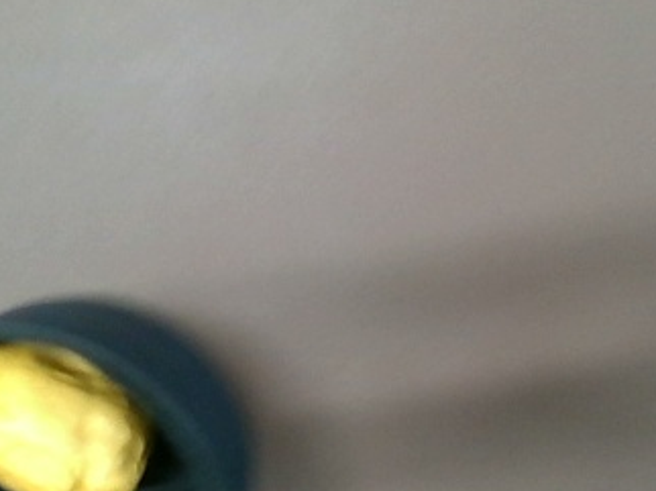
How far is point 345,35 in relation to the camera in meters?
0.336

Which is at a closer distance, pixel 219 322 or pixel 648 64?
pixel 648 64

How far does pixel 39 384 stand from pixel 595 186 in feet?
0.797

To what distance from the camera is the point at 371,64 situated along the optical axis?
0.337 meters

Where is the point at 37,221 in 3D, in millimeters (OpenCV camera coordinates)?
(-130, -11, 358)

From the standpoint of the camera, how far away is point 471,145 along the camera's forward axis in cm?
33.7

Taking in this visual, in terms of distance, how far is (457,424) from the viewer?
0.354 meters

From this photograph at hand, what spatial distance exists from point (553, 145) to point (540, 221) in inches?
1.27

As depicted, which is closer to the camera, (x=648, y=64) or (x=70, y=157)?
(x=648, y=64)

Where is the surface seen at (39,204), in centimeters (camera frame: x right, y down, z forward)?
(-12.9, -1.8, 35.7)

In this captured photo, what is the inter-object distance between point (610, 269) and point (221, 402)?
18.0 centimetres

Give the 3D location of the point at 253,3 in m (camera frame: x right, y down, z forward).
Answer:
(-0.031, -0.102, 0.338)

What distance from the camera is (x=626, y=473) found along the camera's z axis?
0.350 m

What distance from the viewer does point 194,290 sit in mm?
356

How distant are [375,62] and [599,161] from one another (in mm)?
104

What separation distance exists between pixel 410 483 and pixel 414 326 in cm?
7.5

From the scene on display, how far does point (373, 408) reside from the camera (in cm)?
35.6

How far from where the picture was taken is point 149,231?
0.354 meters

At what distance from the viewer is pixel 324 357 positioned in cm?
35.5

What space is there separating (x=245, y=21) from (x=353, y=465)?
20.3 cm
